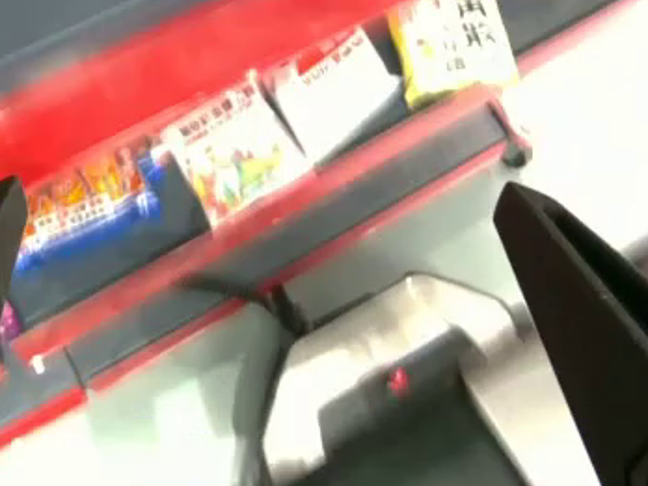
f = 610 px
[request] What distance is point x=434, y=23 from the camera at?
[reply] 26.9 inches.
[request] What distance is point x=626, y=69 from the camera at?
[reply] 56.4 inches.
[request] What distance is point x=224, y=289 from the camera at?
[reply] 39.1 inches.
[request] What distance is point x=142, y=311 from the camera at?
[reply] 37.1 inches.
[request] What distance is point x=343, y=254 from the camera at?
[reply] 46.7 inches.
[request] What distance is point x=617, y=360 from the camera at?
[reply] 3.8 inches.
